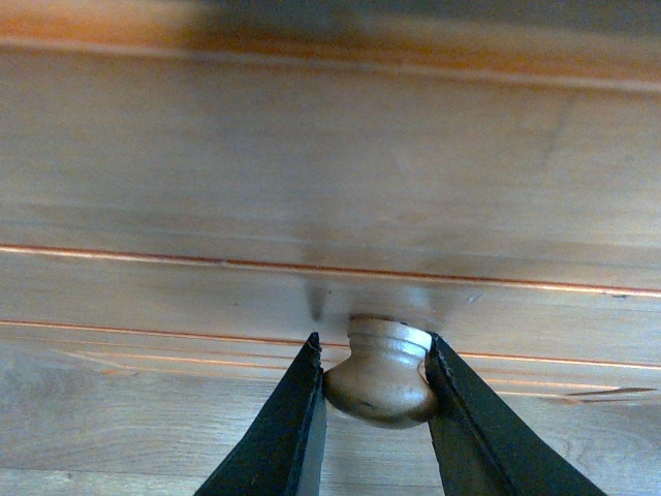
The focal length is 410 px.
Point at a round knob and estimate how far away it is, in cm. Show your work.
Position in the image: (377, 386)
Endpoints: (368, 421), (407, 324)
Size in pixels = √((407 - 368)² + (421 - 324)²) = 105 px
Real size ≈ 2.1 cm
Distance from the camera = focal length · real size / size in pixels = 410 · 2.1 / 105 = 8.2 cm
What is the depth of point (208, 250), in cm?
6.4
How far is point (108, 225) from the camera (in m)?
0.061
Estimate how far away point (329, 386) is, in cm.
8.5
